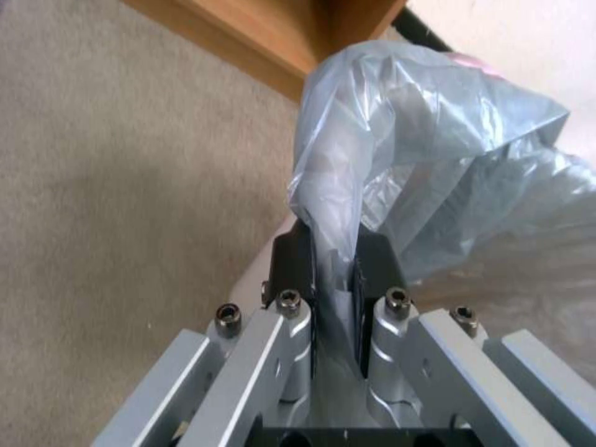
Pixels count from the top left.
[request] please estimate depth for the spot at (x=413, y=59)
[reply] 124 millimeters.
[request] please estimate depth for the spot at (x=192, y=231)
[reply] 378 millimeters.
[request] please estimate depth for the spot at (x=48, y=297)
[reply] 286 millimeters.
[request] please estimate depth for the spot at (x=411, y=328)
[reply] 82 millimeters.
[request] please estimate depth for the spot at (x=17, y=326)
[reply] 269 millimeters.
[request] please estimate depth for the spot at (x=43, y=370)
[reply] 271 millimeters.
